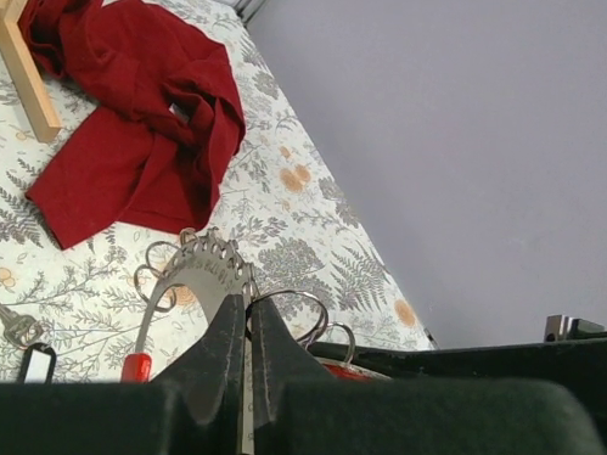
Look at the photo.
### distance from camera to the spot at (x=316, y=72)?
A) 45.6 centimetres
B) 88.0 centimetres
B)

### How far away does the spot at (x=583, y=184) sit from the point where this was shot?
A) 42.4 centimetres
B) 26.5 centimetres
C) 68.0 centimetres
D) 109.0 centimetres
C)

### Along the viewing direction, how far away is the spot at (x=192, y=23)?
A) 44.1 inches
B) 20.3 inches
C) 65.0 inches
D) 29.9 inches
D)

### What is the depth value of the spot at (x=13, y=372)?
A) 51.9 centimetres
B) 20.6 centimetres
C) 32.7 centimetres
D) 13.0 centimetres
C)

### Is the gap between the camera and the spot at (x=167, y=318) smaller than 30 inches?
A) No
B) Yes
B)

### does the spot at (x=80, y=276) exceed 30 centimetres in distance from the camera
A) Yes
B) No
A)

